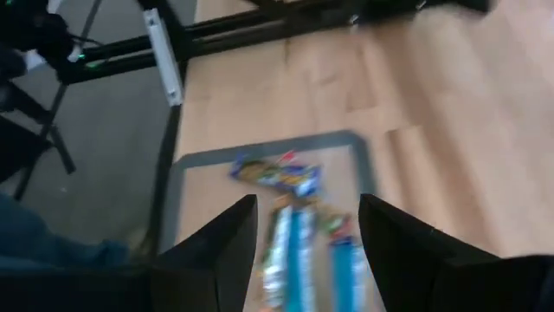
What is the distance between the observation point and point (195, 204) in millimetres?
392

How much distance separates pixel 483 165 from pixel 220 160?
1.125 feet

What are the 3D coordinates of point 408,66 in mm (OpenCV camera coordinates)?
(190, -136, 420)

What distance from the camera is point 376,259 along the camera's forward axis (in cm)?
8.9

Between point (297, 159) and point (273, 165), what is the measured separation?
4.6cm

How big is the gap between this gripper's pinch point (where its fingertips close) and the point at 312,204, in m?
0.23

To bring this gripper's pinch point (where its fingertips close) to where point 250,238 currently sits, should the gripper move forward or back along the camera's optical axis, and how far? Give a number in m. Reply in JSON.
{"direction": "back", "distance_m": 0.020}

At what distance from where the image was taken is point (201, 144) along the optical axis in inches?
17.22

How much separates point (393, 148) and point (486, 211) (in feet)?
0.40

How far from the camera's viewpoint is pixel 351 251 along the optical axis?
12.15 inches

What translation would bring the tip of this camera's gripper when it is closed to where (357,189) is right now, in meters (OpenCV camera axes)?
(0.084, 0.022, 0.244)

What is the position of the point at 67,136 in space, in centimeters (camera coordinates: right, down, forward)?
(-132.8, -12.5, 171.5)

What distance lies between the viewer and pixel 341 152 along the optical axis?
1.248 ft

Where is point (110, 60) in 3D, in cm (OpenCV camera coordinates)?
(-35.7, -20.1, 57.9)

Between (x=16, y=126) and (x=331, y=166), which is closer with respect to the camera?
(x=331, y=166)

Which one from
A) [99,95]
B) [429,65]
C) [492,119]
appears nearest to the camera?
[492,119]

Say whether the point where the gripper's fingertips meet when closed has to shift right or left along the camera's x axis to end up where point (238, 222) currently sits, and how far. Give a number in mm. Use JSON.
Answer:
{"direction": "left", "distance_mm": 23}

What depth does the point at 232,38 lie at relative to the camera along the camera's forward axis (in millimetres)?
516

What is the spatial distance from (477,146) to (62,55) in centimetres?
72.0

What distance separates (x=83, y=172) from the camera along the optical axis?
155.5 cm

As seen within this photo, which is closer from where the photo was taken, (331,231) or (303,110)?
(331,231)

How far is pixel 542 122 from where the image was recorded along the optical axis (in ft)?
1.12

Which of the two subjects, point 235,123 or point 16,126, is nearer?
point 235,123

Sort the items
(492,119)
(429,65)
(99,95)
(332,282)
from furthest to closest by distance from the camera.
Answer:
1. (99,95)
2. (429,65)
3. (492,119)
4. (332,282)

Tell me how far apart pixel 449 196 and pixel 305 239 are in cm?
17.6

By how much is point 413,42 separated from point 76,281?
0.51 metres

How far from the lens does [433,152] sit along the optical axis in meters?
0.35
